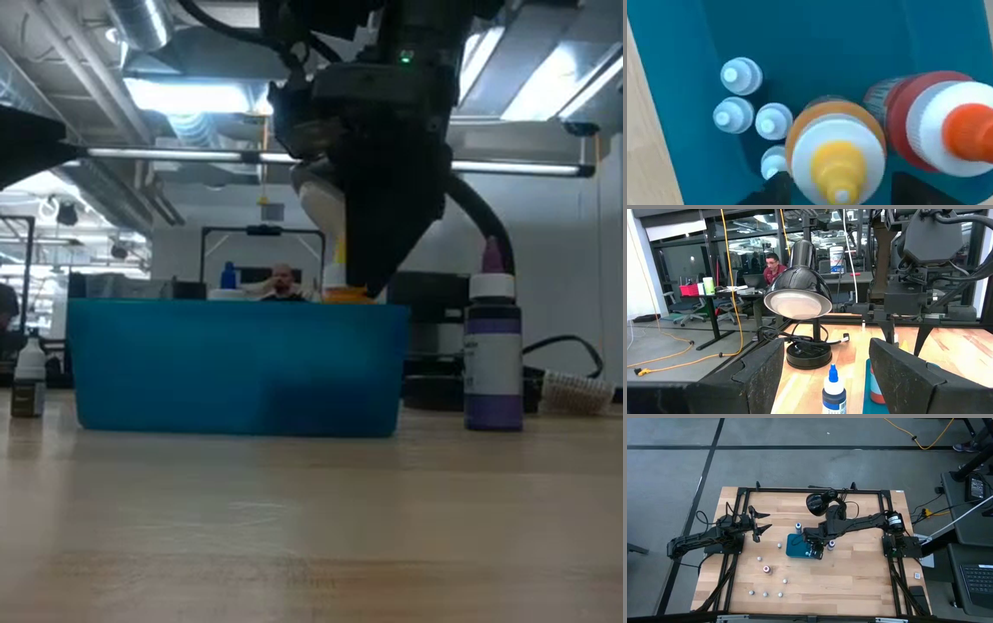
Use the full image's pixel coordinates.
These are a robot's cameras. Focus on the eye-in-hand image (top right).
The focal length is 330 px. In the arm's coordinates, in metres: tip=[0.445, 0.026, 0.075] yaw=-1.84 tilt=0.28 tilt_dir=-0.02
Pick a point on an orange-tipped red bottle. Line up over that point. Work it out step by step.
Orange-tipped red bottle: at (952, 130)
Where the gripper would land: (842, 195)
Offset right in the image ≈ 0.027 m
Offset up in the image ≈ 0.023 m
Image right, in the arm's axes = (cos(yaw), sin(yaw)) = (cos(-1.84), sin(-1.84)) = (-0.266, -0.964)
Image up, in the arm's axes = (-sin(yaw), cos(yaw)) = (0.964, -0.266)
Move = offset right × image right + offset up × image up = 0.027 × (-0.266, -0.964) + 0.023 × (0.964, -0.266) = (0.015, -0.032) m
New position = tip + move = (0.445, 0.026) + (0.015, -0.032) = (0.460, -0.006) m
Distance to move = √(0.015² + (-0.032)²) = 0.035 m
Lined up before moving (within 0.02 m)? 0.035 ≥ 0.02, so no
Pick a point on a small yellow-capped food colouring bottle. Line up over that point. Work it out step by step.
Small yellow-capped food colouring bottle: at (835, 163)
Where the gripper would land: (842, 195)
Offset right in the image ≈ -0.003 m
Offset up in the image ≈ 0.015 m
Image right, in the arm's axes = (cos(yaw), sin(yaw)) = (cos(-1.84), sin(-1.84)) = (-0.266, -0.964)
Image up, in the arm's axes = (-sin(yaw), cos(yaw)) = (0.964, -0.266)
Move = offset right × image right + offset up × image up = -0.003 × (-0.266, -0.964) + 0.015 × (0.964, -0.266) = (0.015, -0.001) m
New position = tip + move = (0.445, 0.026) + (0.015, -0.001) = (0.460, 0.025) m
Distance to move = √(0.015² + (-0.001)²) = 0.015 m
Lined up before moving (within 0.02 m)? 0.015 < 0.02, so yes
